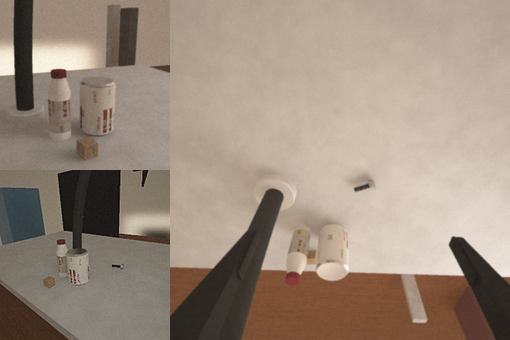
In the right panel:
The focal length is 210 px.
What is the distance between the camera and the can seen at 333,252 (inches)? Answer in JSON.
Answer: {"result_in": 18.3}
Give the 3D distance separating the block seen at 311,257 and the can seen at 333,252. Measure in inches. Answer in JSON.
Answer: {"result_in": 5.4}
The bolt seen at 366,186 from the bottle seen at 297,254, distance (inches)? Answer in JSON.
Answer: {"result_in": 8.4}
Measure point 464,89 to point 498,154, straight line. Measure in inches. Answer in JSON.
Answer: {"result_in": 6.5}
